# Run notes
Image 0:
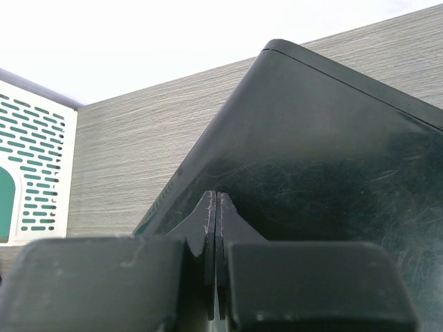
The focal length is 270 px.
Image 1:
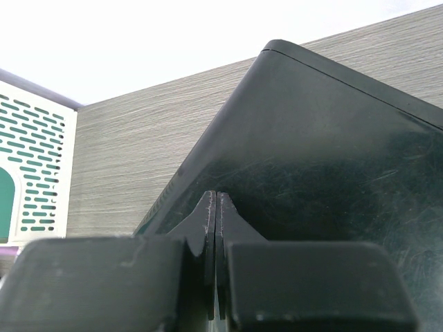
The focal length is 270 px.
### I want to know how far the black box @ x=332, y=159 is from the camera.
~131 mm

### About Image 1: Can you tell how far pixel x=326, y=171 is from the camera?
~131 mm

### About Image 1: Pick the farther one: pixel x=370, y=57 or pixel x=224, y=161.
Pixel x=370, y=57

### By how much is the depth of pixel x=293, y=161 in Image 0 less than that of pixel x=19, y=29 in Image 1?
194 mm

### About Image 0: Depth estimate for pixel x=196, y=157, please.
~168 mm

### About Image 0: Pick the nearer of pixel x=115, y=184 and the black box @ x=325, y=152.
The black box @ x=325, y=152

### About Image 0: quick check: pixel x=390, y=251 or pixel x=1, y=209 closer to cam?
Pixel x=390, y=251

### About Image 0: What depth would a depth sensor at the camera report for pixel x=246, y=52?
~359 mm

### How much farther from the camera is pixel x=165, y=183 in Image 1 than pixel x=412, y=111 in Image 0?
272 mm

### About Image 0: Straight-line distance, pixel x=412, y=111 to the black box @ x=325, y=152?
~40 mm

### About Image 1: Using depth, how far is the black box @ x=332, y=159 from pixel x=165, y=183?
~294 mm

